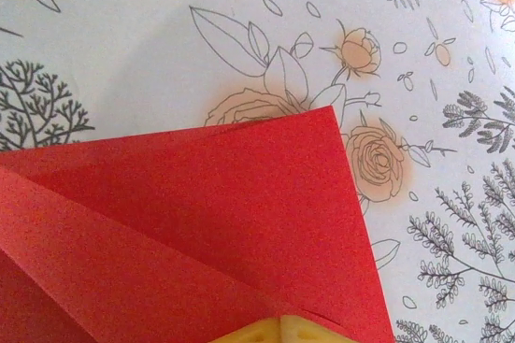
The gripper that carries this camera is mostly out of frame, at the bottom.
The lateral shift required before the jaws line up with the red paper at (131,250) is 3.3 cm to the left.
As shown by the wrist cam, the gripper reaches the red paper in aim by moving up.
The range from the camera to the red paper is 7.9 cm.
